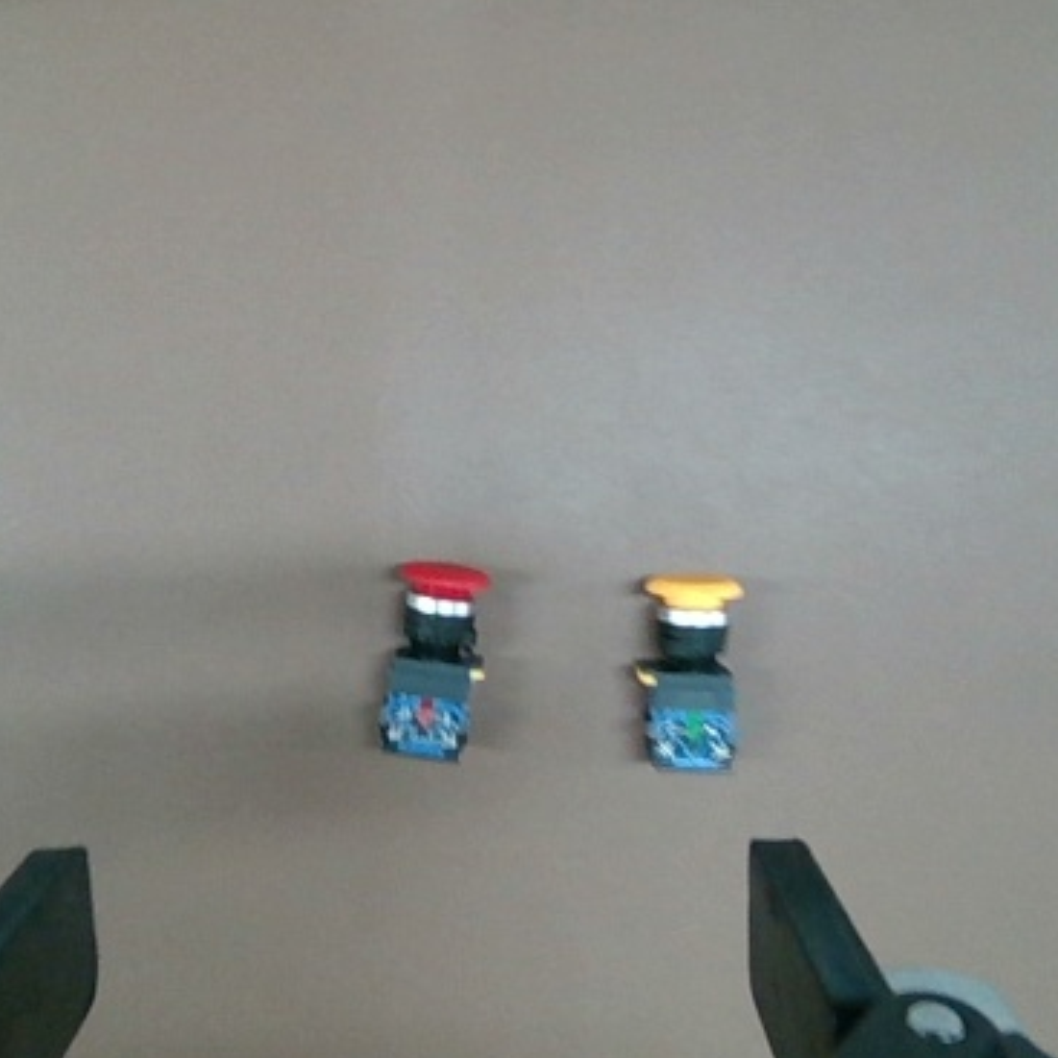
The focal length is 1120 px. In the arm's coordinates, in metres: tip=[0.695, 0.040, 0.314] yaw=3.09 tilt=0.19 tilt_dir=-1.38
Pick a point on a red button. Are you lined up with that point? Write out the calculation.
Red button: at (433, 580)
Going straight down, the gripper lands at: (496, 644)
Error right in the image ≈ -0.025 m
Error up in the image ≈ 0.029 m
Image right, in the arm's axes = (cos(yaw), sin(yaw)) = (cos(3.09), sin(3.09)) = (-0.999, 0.052)
Image up, in the arm's axes = (-sin(yaw), cos(yaw)) = (-0.052, -0.999)
Move = error right · image right + error up · image up = -0.025 · (-0.999, 0.052) + 0.029 · (-0.052, -0.999) = (0.023, -0.030) m
Target = tip + move = (0.695, 0.040) + (0.023, -0.030) = (0.718, 0.010) m
Length of the move = √(0.023² + (-0.030)²) = 0.038 m
Lined up (within 0.02 m)? 0.038 ≥ 0.02, so no
